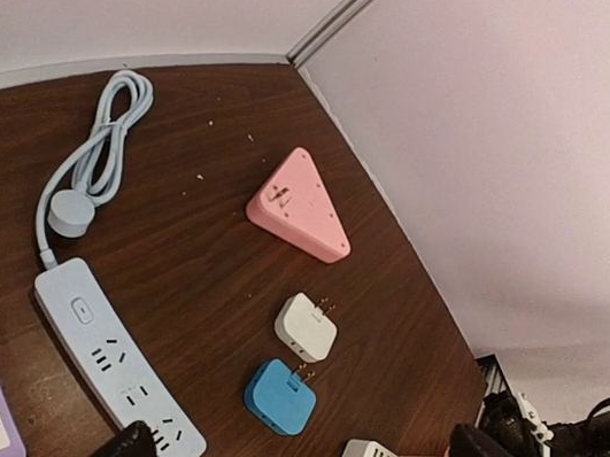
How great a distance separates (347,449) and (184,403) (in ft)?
0.61

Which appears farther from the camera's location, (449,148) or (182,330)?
(449,148)

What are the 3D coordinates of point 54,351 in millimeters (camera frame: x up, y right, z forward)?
(-88, -183, 231)

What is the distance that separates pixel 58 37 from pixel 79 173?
0.16 meters

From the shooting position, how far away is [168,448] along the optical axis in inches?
9.10

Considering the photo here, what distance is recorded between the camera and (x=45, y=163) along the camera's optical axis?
285 millimetres

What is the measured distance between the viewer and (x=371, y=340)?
0.47m

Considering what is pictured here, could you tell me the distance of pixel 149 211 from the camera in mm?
342

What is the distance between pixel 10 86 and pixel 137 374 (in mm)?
298

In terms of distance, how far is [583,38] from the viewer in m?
0.43

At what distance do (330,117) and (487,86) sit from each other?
274 millimetres

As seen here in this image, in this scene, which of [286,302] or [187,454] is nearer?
[187,454]

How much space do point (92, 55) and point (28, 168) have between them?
173mm

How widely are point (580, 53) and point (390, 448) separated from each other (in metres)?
0.62

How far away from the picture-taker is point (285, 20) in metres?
0.57

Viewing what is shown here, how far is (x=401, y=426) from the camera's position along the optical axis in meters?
0.44

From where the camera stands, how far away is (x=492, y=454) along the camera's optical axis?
7.0cm

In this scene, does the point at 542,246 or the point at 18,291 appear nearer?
the point at 18,291

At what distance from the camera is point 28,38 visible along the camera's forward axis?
27.8cm

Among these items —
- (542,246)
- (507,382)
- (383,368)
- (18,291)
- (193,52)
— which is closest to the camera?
(18,291)

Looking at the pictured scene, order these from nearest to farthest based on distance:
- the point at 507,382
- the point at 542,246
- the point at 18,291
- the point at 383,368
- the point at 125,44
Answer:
the point at 18,291 < the point at 125,44 < the point at 383,368 < the point at 542,246 < the point at 507,382

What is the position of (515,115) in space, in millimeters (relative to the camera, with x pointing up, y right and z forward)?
(184, 335, 540)

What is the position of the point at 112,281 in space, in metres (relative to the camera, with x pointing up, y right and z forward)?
(-0.043, -0.158, 0.288)
